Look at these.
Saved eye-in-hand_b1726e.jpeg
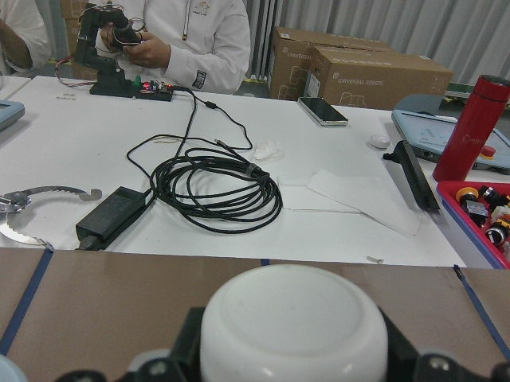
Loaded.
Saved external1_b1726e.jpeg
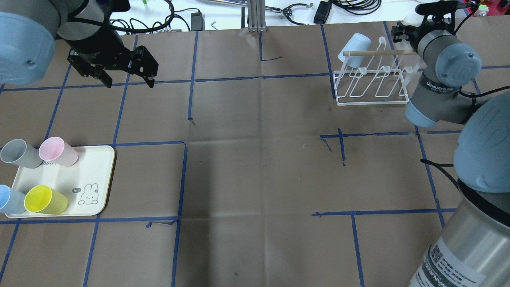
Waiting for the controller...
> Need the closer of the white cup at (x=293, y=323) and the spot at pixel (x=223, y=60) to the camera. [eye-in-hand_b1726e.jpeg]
white cup at (x=293, y=323)
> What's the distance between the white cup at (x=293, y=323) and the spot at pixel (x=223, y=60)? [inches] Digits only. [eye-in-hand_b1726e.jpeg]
47.3
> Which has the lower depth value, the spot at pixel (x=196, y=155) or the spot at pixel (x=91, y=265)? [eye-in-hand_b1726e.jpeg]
spot at pixel (x=91, y=265)
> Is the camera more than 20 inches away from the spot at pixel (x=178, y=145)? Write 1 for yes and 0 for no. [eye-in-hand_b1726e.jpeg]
1
